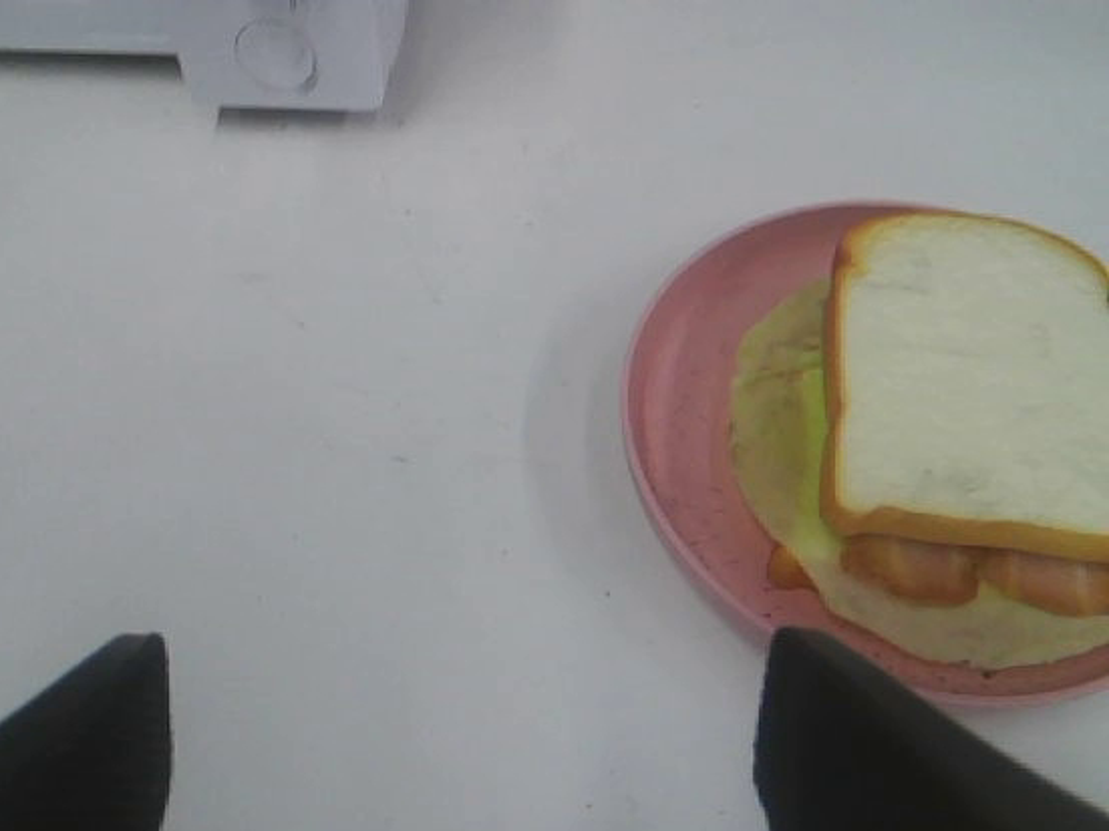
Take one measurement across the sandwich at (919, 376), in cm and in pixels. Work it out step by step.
Real span ≈ 16.6 cm
Endpoints: (919, 214), (919, 654)
Span in the image = 654 - 214 = 440 px
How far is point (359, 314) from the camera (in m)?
0.441
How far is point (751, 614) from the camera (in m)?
0.338
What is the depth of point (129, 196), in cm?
48.2
